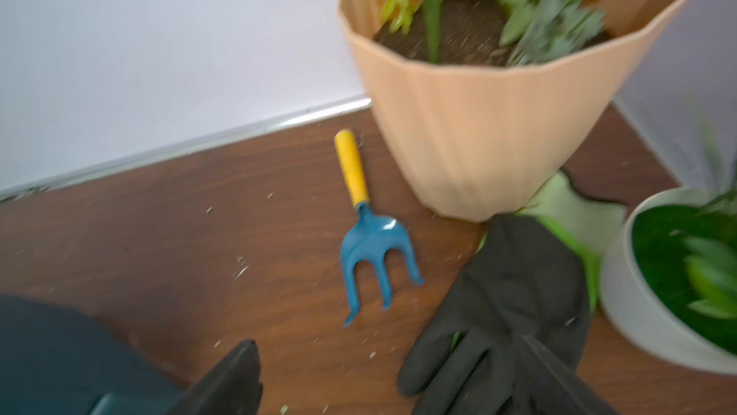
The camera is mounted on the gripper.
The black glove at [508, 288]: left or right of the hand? Right
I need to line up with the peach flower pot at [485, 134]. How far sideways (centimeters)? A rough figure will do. Right: 7 centimeters
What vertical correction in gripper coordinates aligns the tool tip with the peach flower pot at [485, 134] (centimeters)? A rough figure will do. Up: 4 centimeters
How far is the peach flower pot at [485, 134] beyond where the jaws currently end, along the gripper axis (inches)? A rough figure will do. 4 inches
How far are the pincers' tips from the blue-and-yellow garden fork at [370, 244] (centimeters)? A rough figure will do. 20 centimeters
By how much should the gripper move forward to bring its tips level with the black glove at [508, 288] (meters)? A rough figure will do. 0.11 meters
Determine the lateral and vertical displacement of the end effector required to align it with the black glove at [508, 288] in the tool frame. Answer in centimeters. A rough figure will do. Right: 11 centimeters, down: 8 centimeters
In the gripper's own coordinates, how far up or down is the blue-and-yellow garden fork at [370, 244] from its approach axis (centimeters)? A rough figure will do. Down: 9 centimeters
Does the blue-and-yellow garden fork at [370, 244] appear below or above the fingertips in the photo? Above
